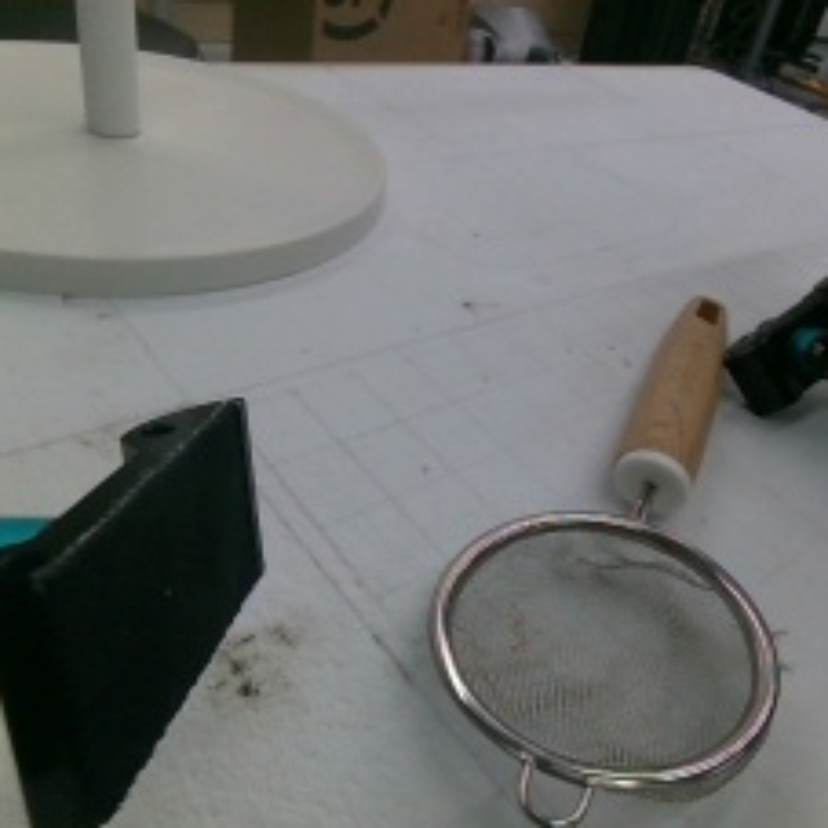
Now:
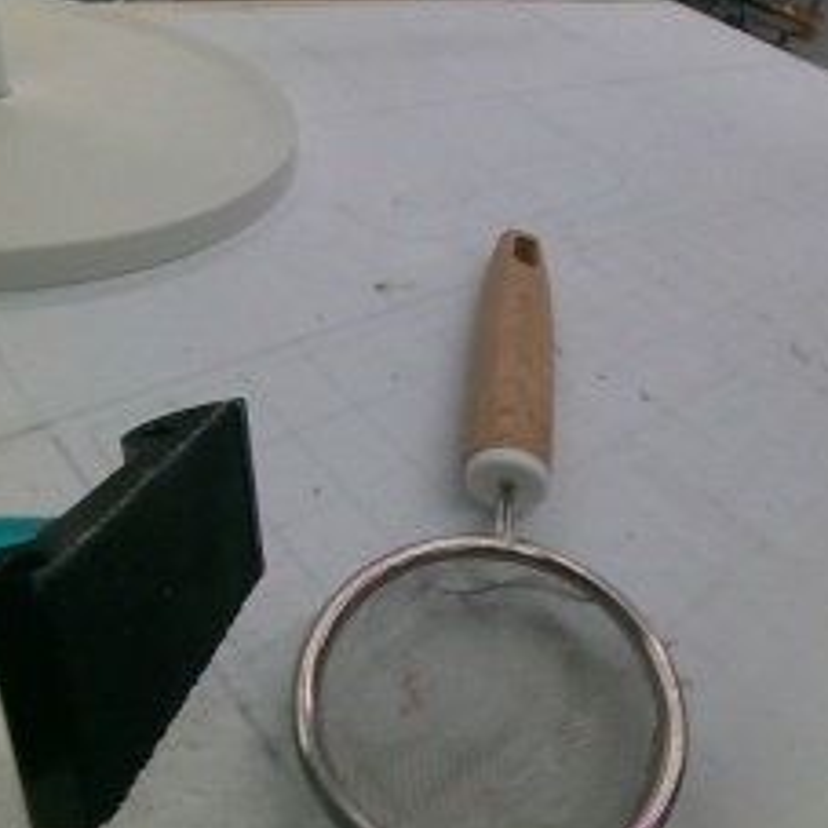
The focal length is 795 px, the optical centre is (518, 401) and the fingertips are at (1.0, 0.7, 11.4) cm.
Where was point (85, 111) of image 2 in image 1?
[207, 150]
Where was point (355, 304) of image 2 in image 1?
[446, 318]
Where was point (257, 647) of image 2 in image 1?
[383, 591]
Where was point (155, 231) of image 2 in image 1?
[272, 250]
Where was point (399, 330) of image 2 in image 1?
[486, 340]
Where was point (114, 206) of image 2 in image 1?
[237, 228]
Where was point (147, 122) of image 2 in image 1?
[260, 161]
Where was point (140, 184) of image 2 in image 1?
[257, 211]
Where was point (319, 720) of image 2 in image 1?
[451, 648]
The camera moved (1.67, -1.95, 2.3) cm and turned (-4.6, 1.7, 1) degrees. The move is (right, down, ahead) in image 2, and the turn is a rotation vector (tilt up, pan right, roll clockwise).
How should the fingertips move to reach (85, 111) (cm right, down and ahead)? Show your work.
In image 1: (207, 150)
Lens distortion: small
With the camera's turn undone = (207, 150) rotated by (4.6, -1.7, -1) degrees = (165, 80)
Shift in x = 165 - 85 = 80 px
Pixels from centre = 165 - 518 = -353 px
Depth = (focal length * move right - pixels from centre * move ahead) / shift = (795 * 1.67 - (-353) * 2.3) / 80 = (1327.65 - (-811.9)) / 80 = 2139.55 / 80 = 26.7 cm
Right of the camera ≈ -14.6 cm
Down from the camera ≈ -9.9 cm
From the fingertips = (right, down, depth) - fingertips = (-14.6, -9.9, 26.7) - (1.0, 0.7, 11.4) = (-15.6, -10.6, 15.3) cm
Is that point where the fingertips would close? no
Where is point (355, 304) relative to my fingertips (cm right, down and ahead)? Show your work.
In image 1: (446, 318)
Lens distortion: small
With the camera's turn undone = (446, 318) rotated by (4.6, -1.7, -1) degrees = (419, 254)
Shift in x = 419 - 355 = 64 px
Pixels from centre = 419 - 518 = -99 px
Depth = (focal length * move right - pixels from centre * move ahead) / shift = (795 * 1.67 - (-99) * 2.3) / 64 = (1327.65 - (-227.7)) / 64 = 1555.35 / 64 = 24.3 cm
Right of the camera = (x - centre x) * depth / focal length = (355 - 518) * 24.3 / 795 = -5.0 cm
Down from the camera = (y - centre y) * depth / focal length = (304 - 401) * 24.3 / 795 = -3.0 cm
From the fingertips = (right, down, depth) - fingertips = (-5.0, -3.0, 24.3) - (1.0, 0.7, 11.4) = (-6.0, -3.7, 12.9) cm
Is that point where the fingertips would close? no
